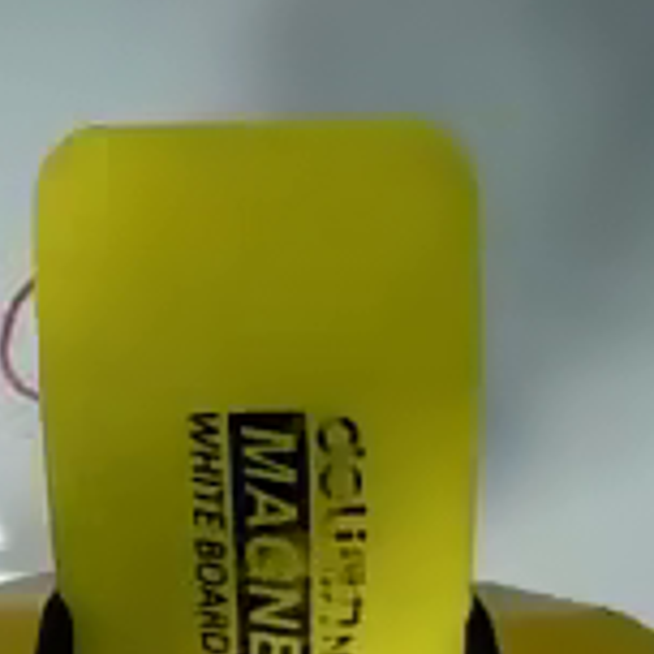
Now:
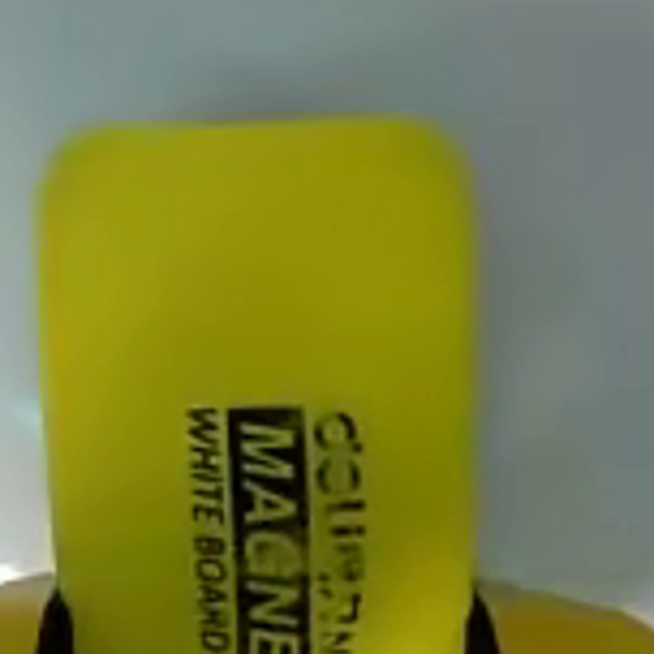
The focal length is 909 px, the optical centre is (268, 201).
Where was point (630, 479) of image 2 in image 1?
hidden
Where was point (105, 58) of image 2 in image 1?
out of view
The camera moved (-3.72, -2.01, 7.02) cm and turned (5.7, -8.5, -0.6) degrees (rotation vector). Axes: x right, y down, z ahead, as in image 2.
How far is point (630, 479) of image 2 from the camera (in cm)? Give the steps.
Match in image 1: hidden, so can't triangulate
Depth ≈ 11.9 cm
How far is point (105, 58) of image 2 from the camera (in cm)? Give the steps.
Match in image 1: out of view, so can't triangulate
Depth ≈ 13.3 cm
